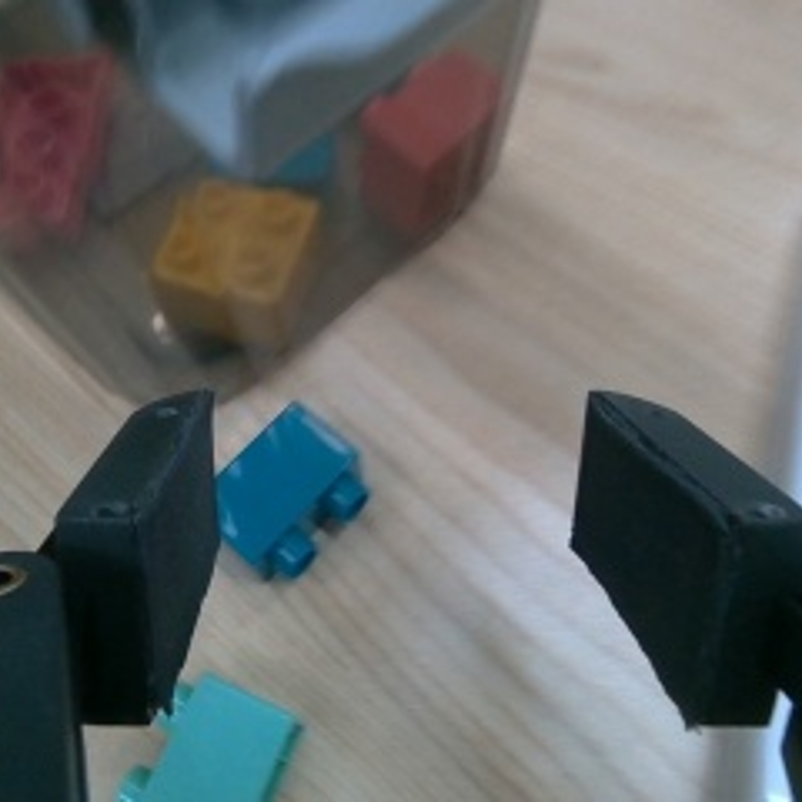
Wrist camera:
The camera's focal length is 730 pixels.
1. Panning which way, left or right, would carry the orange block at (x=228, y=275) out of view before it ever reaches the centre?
right
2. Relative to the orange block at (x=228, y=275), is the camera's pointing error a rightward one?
yes
